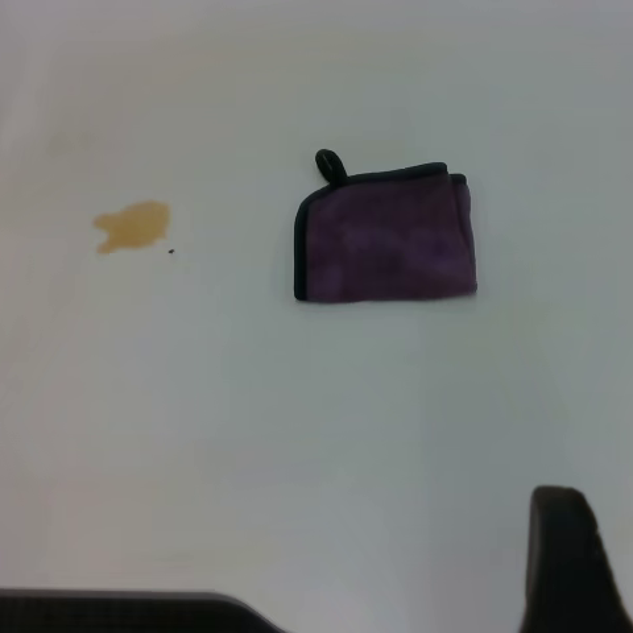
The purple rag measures 0.126 metres across.
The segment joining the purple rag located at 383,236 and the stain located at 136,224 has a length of 0.185 metres.
